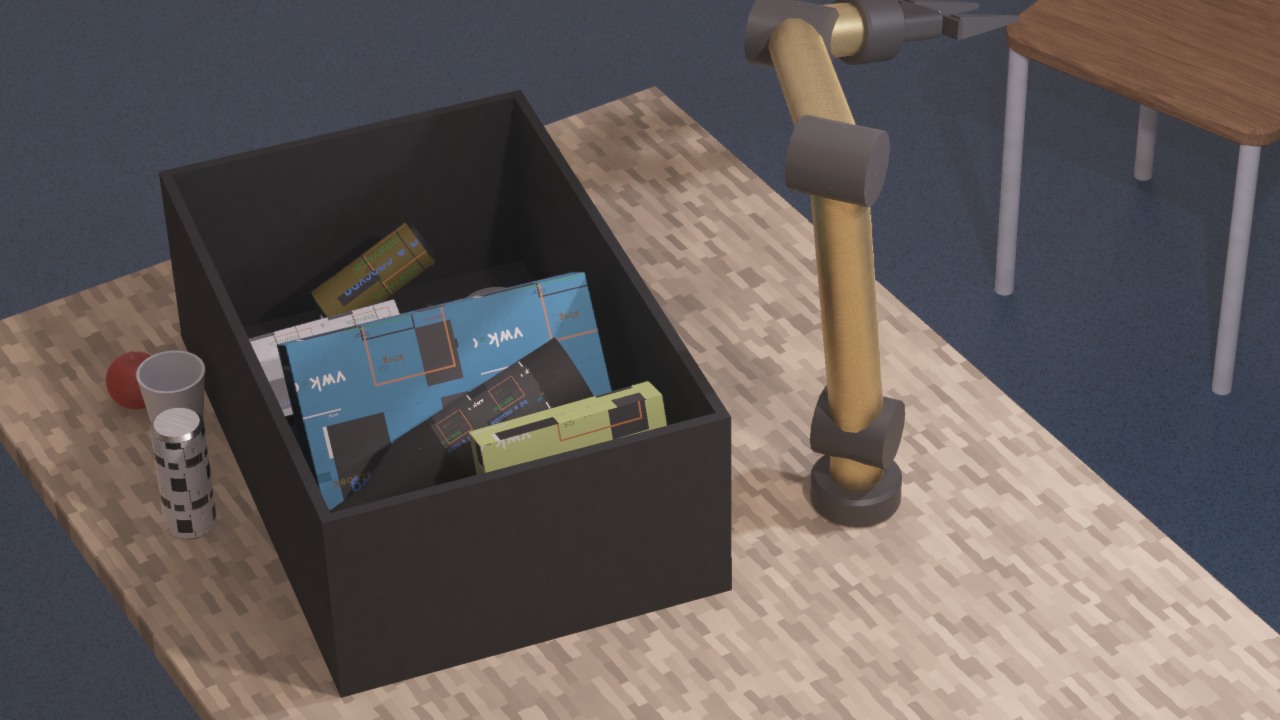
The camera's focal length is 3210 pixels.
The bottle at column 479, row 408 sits 3.12 m from the camera.
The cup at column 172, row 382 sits 3.35 m from the camera.
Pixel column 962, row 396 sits 3.38 m from the camera.
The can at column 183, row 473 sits 3.16 m from the camera.
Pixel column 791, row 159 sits 2.88 m from the camera.
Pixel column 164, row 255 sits 4.92 m from the camera.
